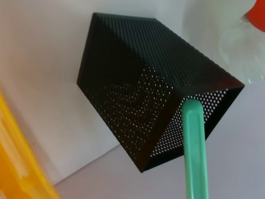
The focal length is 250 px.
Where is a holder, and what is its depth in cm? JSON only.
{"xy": [136, 95], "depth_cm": 17.3}
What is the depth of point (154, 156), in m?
0.20
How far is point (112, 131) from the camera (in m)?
0.20
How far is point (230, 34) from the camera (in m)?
0.33
